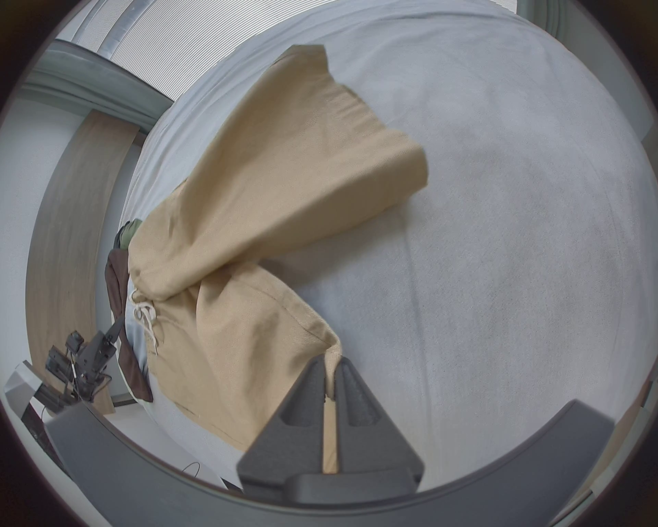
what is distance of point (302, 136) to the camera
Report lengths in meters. 0.126m
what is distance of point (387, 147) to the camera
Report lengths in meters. 0.085m
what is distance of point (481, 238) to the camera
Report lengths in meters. 0.091m
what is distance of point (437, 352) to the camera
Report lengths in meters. 0.096m
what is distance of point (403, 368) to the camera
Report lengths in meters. 0.103m
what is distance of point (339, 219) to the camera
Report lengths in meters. 0.101m
